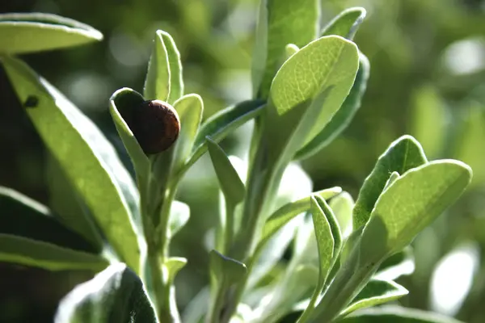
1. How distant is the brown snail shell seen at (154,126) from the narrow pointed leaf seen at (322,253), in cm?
Around 3.9 cm.
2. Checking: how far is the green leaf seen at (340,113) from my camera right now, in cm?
Close to 24.1 cm.
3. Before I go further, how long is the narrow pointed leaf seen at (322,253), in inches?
Best guess, 0.9 in.
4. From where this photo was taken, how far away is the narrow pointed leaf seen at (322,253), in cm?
Close to 19.7 cm.
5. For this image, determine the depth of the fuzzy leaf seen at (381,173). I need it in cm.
20.5 cm.
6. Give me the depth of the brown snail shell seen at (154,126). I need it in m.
0.187 m, roughly.
